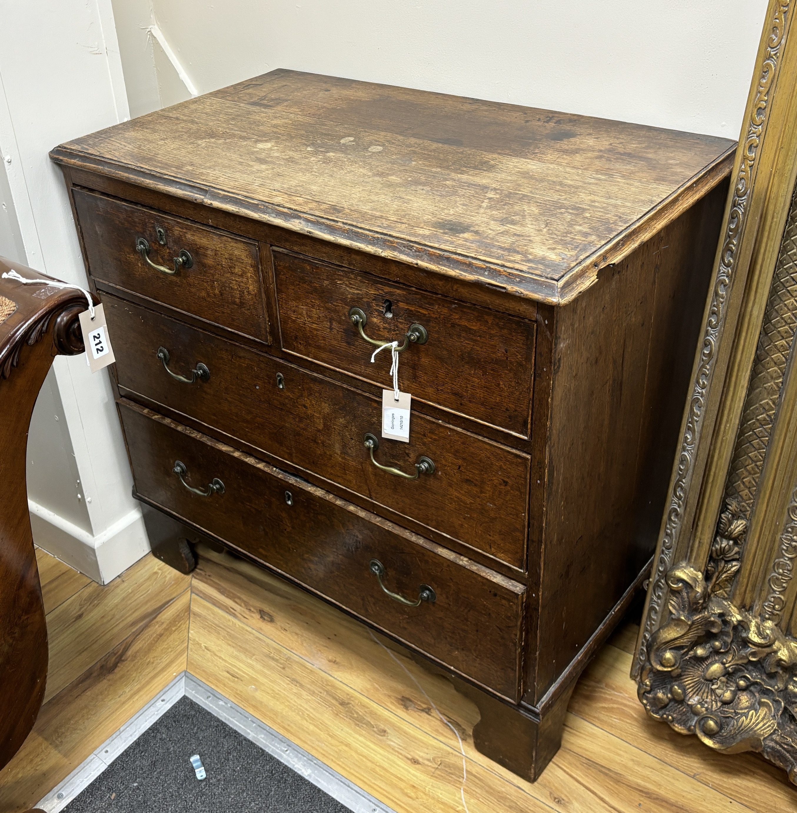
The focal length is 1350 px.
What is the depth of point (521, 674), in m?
1.915
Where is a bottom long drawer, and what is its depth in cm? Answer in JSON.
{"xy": [334, 549], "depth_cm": 205.7}
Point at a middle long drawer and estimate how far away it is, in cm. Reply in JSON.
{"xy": [327, 431], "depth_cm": 193.5}
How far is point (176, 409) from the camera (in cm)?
216.4
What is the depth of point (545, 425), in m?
1.682
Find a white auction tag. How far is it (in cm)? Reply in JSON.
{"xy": [96, 339], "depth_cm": 184.3}
